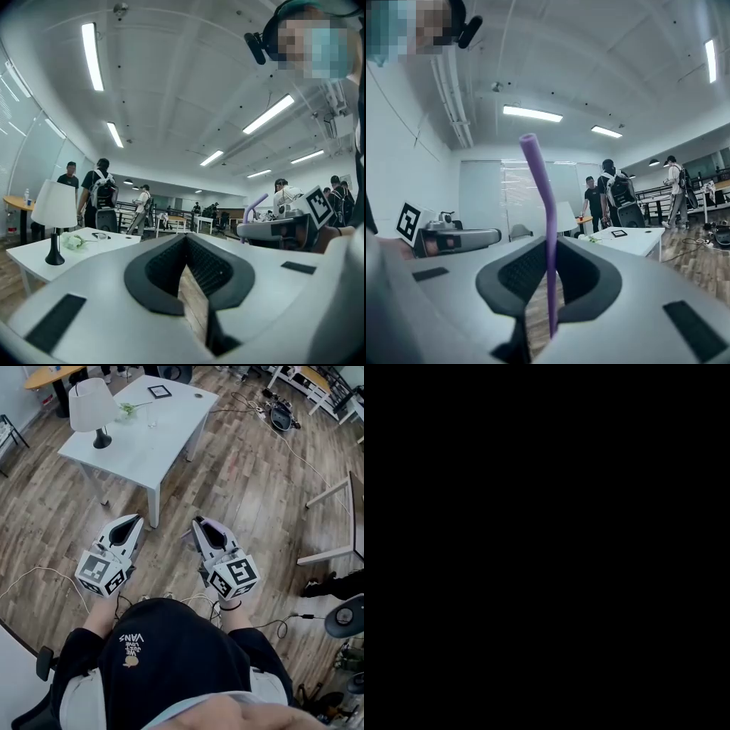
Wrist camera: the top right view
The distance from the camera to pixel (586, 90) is 2.42 meters.
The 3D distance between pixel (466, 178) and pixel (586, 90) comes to 3.73 meters.
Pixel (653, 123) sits 2.95 meters from the camera.
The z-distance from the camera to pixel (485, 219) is 2.38 meters.
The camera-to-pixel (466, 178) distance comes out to 2.44 meters.
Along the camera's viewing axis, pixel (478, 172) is 2.58 meters out.
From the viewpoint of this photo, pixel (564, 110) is 2.95 meters away.
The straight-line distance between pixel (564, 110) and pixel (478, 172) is 2.85 meters.
